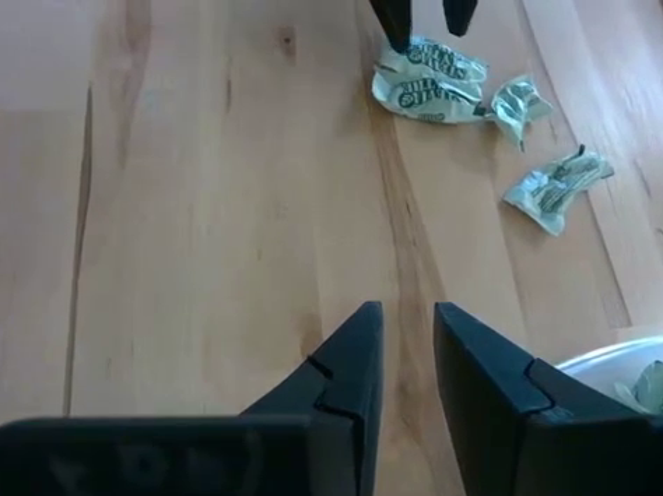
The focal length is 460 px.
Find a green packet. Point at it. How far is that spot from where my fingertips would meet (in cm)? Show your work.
Where the fingertips would meet: at (418, 326), depth ≈ 10.9 cm
Green packet: at (428, 78), depth ≈ 21.9 cm
Ahead = object depth - fingertip depth = 21.9 - 10.9 = 11.0 cm
Right of the fingertips ≈ 1.6 cm
Down from the fingertips ≈ -10.1 cm
Distance = sqrt(ahead^2 + right^2 + down^2) = sqrt(11.0^2 + 1.6^2 + (-10.1)^2) = 15.0 cm
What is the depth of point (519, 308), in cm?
19.9
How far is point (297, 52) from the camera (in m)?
0.217
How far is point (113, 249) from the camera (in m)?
0.167
